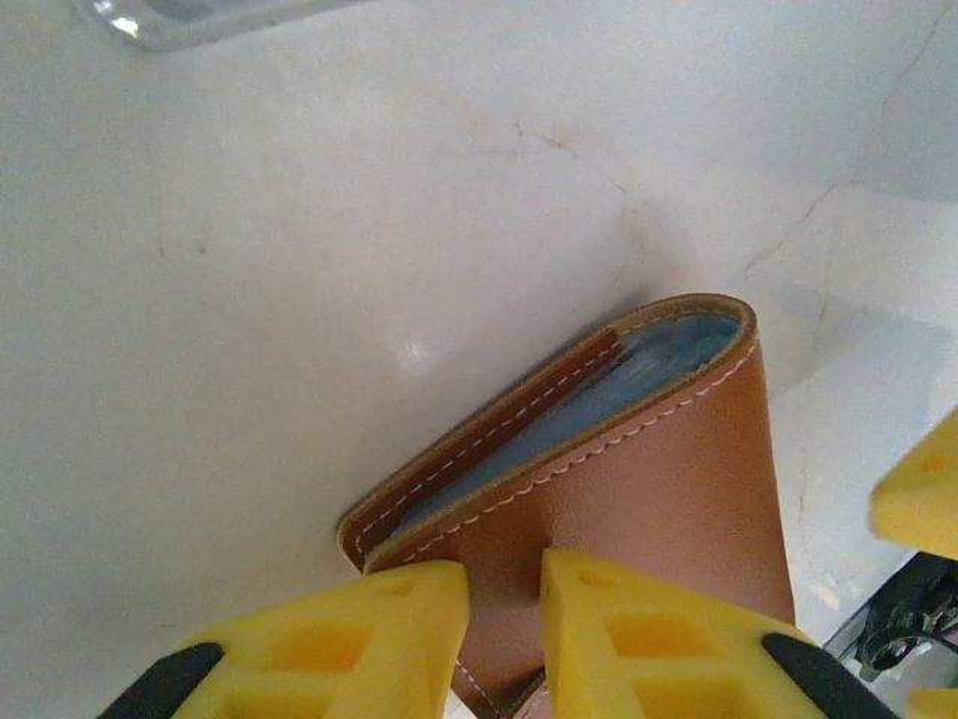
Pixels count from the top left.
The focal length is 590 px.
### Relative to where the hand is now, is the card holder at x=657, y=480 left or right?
right

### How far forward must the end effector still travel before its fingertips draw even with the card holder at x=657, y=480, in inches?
0.3in

